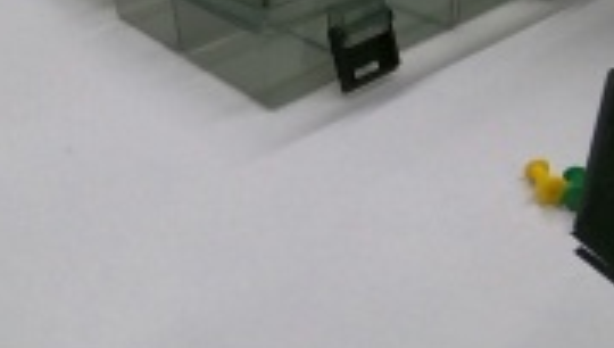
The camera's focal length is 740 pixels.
[request] How much distance lies between the point at (100,151) and the point at (383,1), point to point? Use inches. A rough figure will do.
[reply] 5 inches.
[request] closer to camera: the point at (209,73) or the point at (100,151)?
[reply] The point at (100,151).
[request] Please report the distance between the lens and the point at (469,100). Use inches. A rough figure will do.
[reply] 11 inches.
